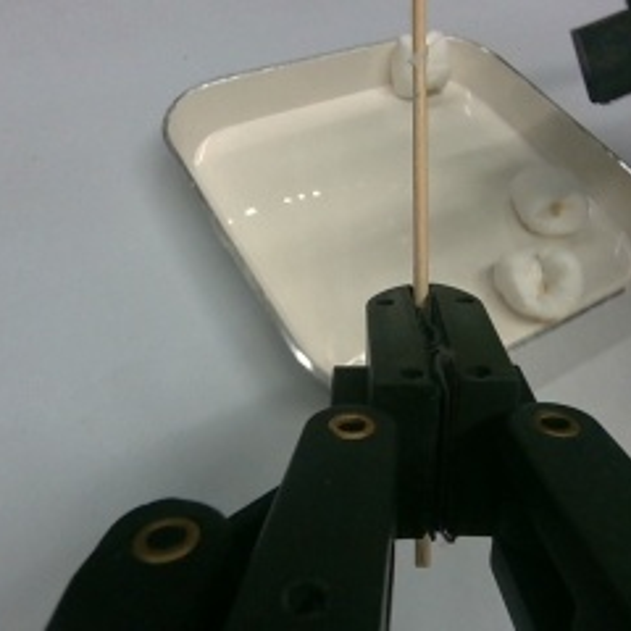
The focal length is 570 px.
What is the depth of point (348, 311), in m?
0.187
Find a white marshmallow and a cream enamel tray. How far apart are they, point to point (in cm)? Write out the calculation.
White marshmallow: at (537, 274), depth ≈ 18.3 cm
Cream enamel tray: at (290, 135), depth ≈ 23.3 cm
Offset in the image plane ≈ 10.5 cm
Depth offset = 23.3 - 18.3 = 5.0 cm
Total distance = √(offset in the image plane² + depth offset²) = √(10.5² + 5.0²) = 11.6 cm
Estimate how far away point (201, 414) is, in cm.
16.2
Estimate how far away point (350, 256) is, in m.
0.200
